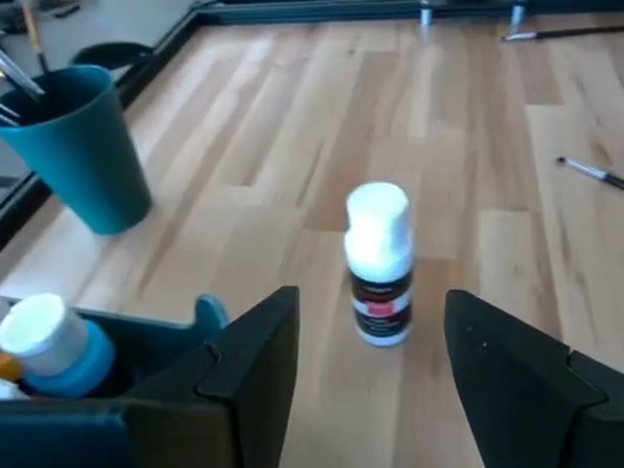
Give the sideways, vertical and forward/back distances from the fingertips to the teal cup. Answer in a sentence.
I'd say 18 centimeters left, 1 centimeter up and 20 centimeters forward.

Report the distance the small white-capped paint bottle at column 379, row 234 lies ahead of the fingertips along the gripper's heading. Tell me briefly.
10 centimeters from the fingertips.

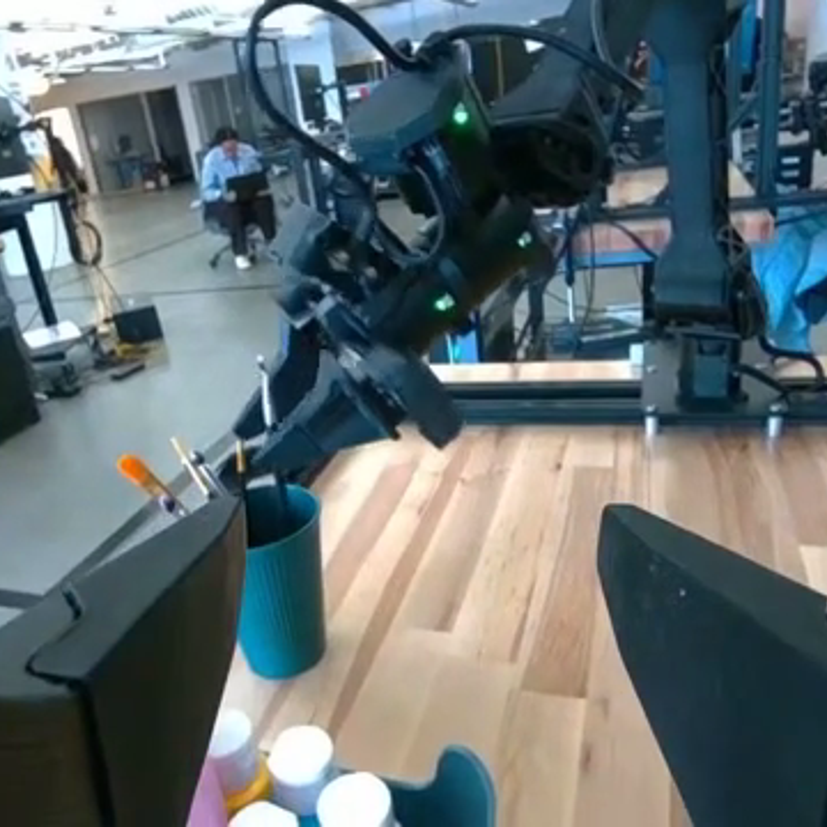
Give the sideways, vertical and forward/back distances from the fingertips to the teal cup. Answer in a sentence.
I'd say 6 centimeters left, 21 centimeters down and 29 centimeters forward.

